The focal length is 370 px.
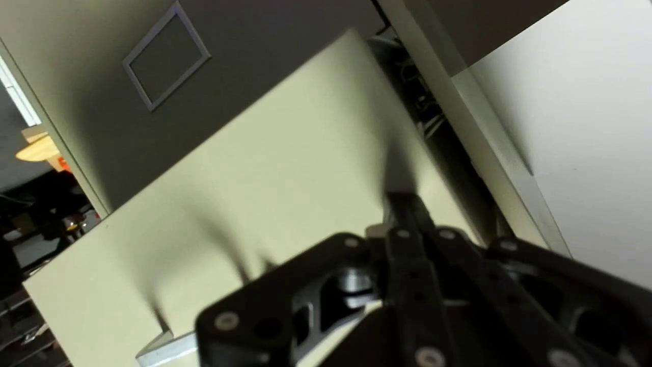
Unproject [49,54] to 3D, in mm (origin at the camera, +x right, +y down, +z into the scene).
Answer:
(-296, -137, 397)

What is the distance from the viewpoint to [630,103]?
0.574 meters

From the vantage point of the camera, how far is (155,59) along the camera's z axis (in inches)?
13.35

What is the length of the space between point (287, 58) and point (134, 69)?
0.542 ft

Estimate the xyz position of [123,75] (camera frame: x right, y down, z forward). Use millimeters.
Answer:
(-197, -104, 359)

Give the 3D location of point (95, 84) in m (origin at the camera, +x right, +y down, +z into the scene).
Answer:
(-0.235, -0.101, 0.377)

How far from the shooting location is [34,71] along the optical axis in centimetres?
41.0

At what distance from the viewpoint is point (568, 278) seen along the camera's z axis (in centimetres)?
10.5

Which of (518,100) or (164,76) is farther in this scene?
(518,100)

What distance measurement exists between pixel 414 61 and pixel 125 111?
0.283 meters

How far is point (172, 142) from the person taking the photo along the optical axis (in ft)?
1.136

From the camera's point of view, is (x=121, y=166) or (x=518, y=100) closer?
(x=121, y=166)

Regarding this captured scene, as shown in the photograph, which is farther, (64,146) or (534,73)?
(534,73)

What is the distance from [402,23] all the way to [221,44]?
0.151m

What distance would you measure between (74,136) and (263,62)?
25.1 centimetres

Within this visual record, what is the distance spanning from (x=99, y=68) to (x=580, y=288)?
0.425 metres

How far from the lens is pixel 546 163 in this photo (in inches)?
26.92

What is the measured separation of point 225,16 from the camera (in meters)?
0.303

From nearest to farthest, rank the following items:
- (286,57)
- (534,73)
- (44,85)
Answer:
(286,57), (44,85), (534,73)

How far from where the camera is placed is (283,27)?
0.933ft

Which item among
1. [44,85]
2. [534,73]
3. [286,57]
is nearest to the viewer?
[286,57]

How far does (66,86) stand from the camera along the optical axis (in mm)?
394

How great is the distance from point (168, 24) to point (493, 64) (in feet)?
1.778
